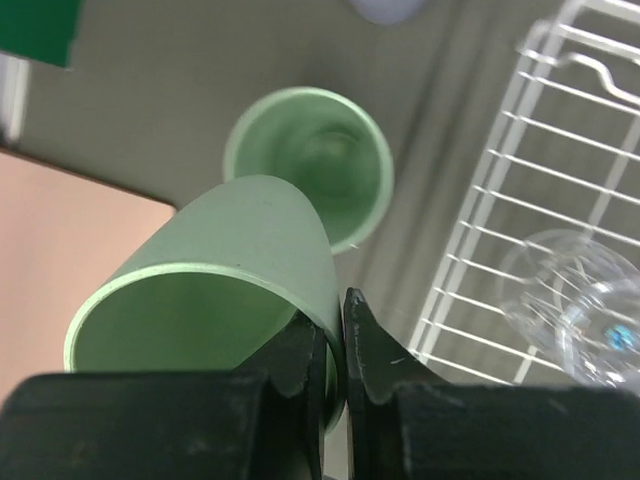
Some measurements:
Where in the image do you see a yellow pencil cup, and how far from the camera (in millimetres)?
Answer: I can't answer that: there isn't a yellow pencil cup in the photo.
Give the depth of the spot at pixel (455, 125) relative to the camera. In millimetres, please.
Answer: 325 mm
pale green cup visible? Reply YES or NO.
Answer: YES
